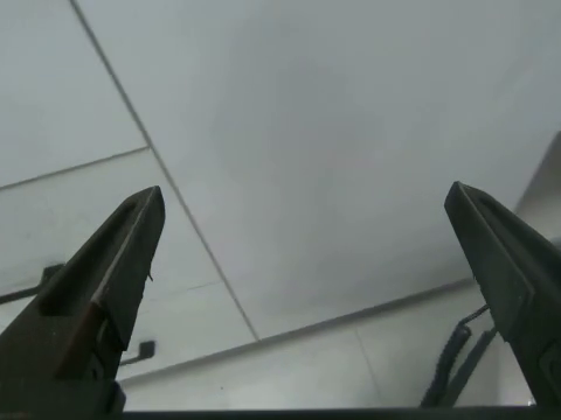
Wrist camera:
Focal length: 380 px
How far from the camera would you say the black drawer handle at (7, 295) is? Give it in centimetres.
That's 35.8 centimetres.
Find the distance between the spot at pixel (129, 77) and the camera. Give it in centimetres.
About 24.2 centimetres.
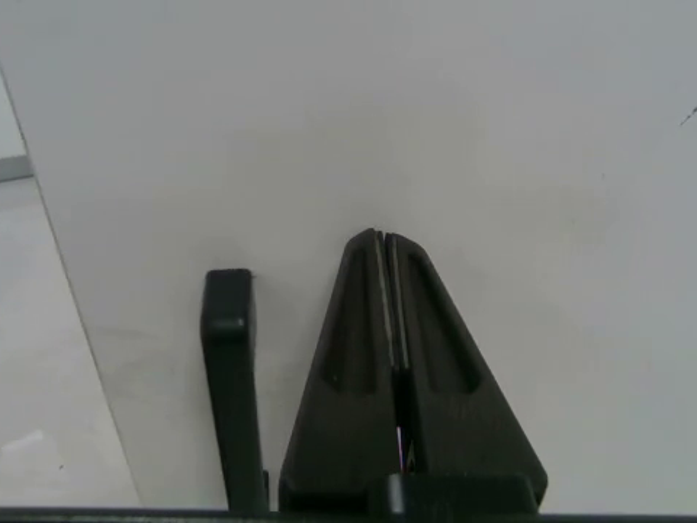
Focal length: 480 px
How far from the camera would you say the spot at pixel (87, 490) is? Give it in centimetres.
That's 80.8 centimetres.
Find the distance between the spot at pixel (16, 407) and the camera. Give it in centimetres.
About 95.3 centimetres.
